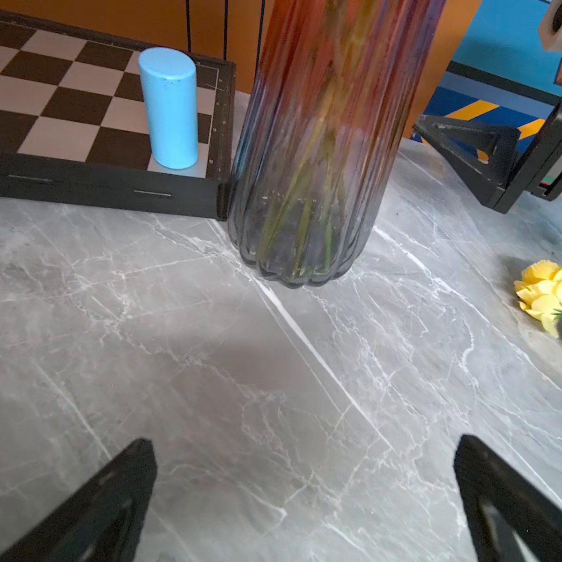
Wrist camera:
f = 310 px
[INFO] width (the blue cylinder) (inches): 1.1
[INFO] distance from camera to the chessboard (inches): 8.2
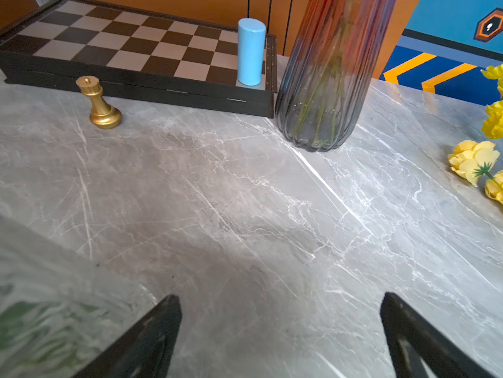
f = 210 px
[INFO] distance from camera to the blue cylinder (inches): 9.3
